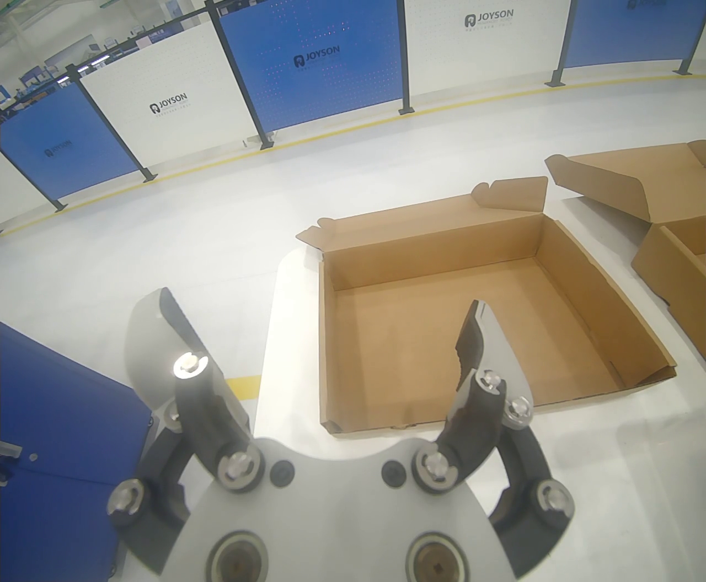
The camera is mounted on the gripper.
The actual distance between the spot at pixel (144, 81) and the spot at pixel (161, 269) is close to 197 centimetres.
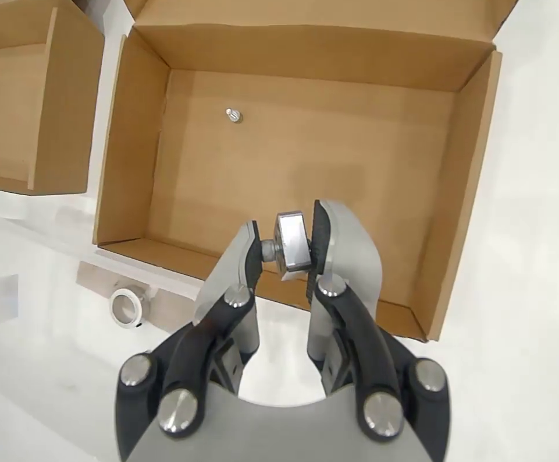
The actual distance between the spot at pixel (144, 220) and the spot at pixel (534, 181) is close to 39 centimetres.
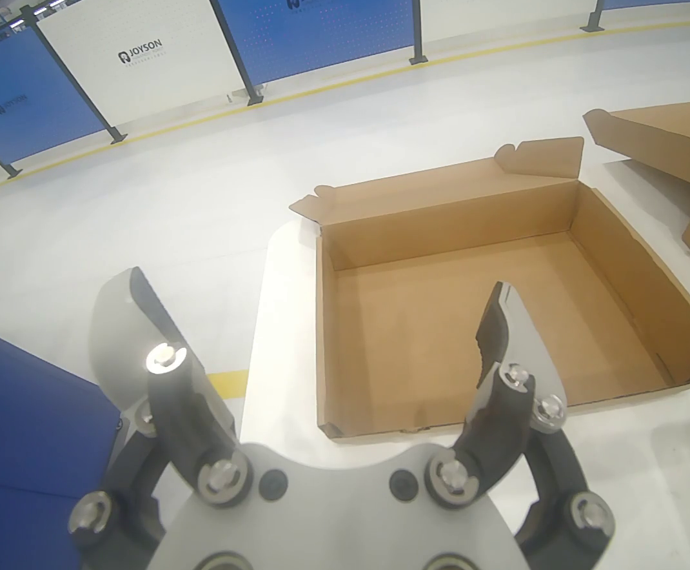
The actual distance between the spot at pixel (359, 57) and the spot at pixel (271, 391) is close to 312 centimetres.
